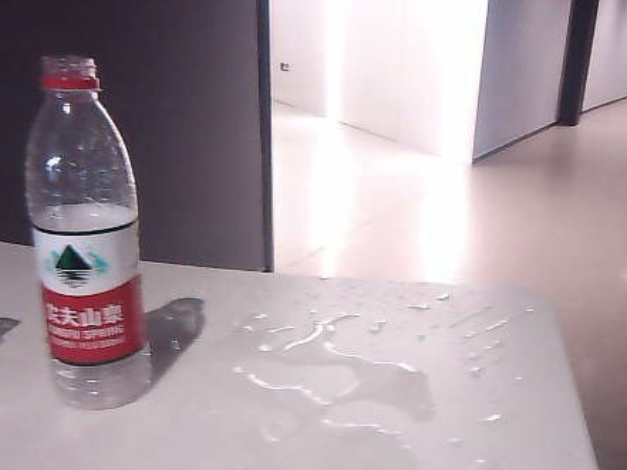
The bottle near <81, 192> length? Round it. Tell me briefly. Measured along its longest side, the bottle near <81, 192> is about 23 cm.
